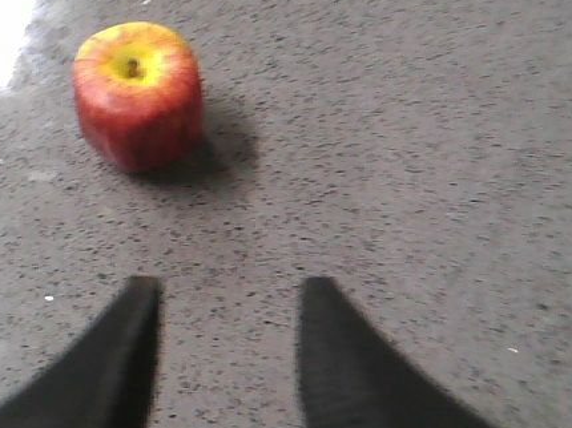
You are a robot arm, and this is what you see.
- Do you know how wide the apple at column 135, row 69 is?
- 5.9cm
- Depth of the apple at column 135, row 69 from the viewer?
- 31.8cm
